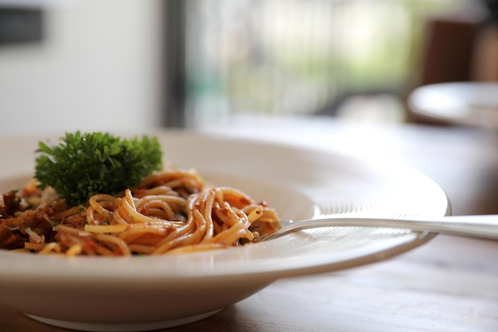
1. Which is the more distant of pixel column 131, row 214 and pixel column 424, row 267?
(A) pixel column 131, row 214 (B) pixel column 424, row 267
B
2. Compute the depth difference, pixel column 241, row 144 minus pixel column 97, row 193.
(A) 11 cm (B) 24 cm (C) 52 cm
A
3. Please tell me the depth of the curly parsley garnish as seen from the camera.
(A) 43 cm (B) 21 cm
A
